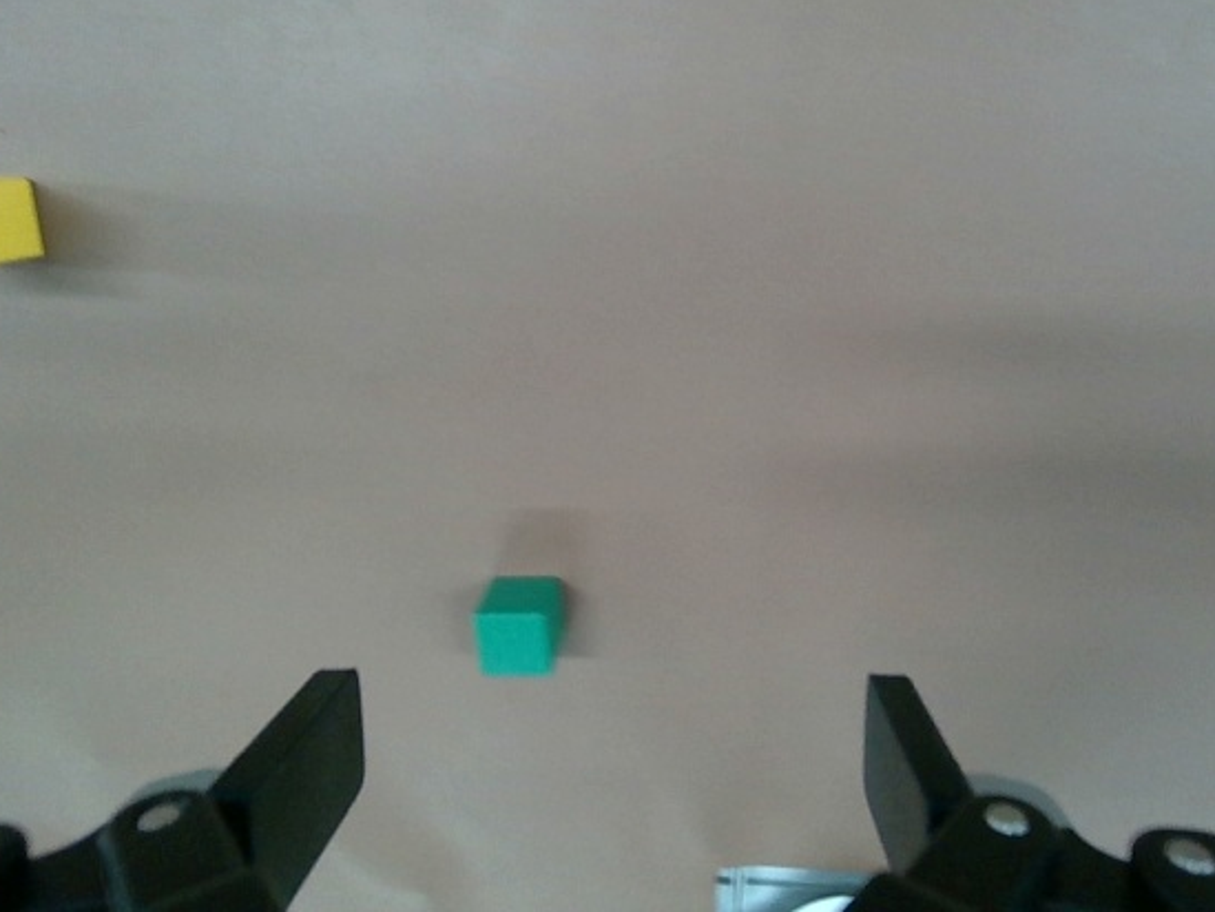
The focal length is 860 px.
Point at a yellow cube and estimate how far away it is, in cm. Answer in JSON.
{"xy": [1, 220], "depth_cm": 52.6}
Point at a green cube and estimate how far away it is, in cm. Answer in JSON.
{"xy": [518, 629], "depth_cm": 57.0}
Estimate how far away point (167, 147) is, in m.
0.538
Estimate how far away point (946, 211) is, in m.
0.525
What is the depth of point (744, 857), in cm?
68.2
